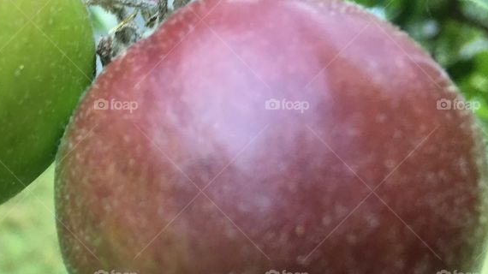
Operator: What is the depth value of the dark red apple at pixel 276,198?
Robot: Approximately 5.0 in
Operator: Where along the depth axis is the point at 66,97, counting from the camera?
Robot: Approximately 5.7 in
Operator: Give the depth of the point at 271,238 relative to the camera.
Robot: Approximately 5.0 in
Operator: For this image, determine the depth of the point at 289,2.
Robot: Approximately 5.3 in
Operator: From where this photo was taken, how far away is the point at 461,215?
Robot: Approximately 5.1 in
